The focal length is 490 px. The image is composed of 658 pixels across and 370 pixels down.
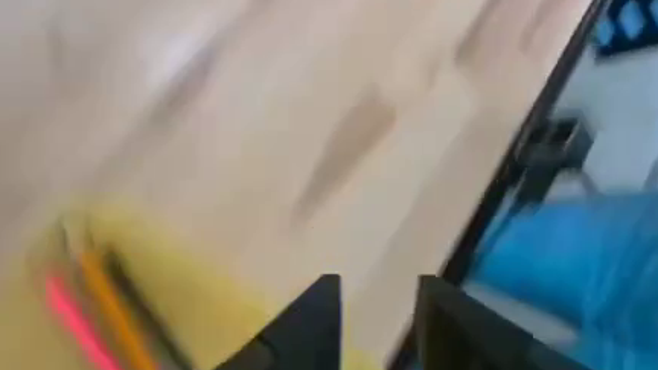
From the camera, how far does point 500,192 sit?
0.40 m

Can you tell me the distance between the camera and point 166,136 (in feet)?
0.87

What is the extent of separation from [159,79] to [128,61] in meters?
0.02

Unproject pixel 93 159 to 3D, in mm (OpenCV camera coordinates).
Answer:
(-115, -12, 245)

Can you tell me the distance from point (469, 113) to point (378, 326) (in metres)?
0.18

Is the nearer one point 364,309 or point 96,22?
point 96,22

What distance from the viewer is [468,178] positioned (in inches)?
15.01

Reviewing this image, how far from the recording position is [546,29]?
1.441 feet

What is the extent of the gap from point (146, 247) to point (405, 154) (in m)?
0.18

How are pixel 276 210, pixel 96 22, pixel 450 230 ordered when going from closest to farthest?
pixel 96 22 → pixel 276 210 → pixel 450 230

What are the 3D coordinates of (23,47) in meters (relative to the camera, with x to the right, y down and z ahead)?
(-0.140, -0.062, 0.232)

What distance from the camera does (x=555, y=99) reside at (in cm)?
44.4

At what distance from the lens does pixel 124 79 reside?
0.25 metres

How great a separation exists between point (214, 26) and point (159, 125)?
6.4 centimetres

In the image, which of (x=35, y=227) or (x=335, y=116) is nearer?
(x=35, y=227)

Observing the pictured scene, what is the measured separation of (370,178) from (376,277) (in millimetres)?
67

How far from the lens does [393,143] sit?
1.128 ft

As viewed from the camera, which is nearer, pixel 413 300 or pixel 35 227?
pixel 35 227

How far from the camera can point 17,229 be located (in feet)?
0.74

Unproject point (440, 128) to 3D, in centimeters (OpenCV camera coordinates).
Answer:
(8.3, -4.1, 36.8)

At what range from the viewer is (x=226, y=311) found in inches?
10.88

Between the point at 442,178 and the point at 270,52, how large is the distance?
0.16 meters

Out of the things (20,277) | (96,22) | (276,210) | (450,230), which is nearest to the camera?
(20,277)
